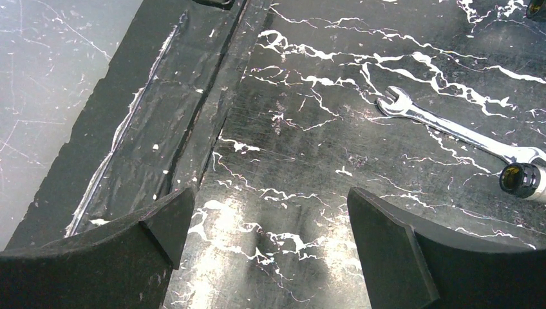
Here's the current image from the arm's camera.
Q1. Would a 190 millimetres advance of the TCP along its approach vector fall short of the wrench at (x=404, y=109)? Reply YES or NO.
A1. NO

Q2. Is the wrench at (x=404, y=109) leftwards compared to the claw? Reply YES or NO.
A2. NO

